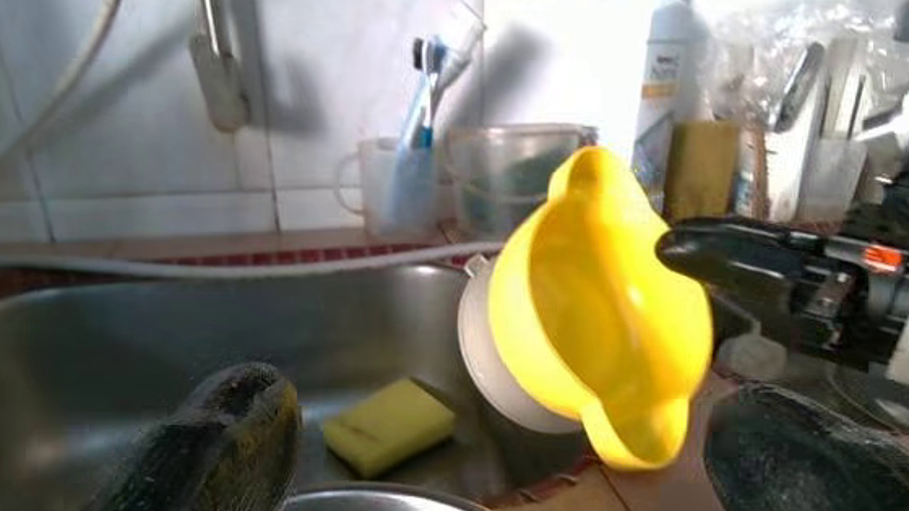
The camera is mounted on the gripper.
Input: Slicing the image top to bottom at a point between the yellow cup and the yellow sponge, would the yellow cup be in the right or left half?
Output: Right.
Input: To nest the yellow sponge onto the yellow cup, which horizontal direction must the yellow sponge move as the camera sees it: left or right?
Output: Right.
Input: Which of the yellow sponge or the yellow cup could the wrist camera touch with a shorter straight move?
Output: The yellow cup.
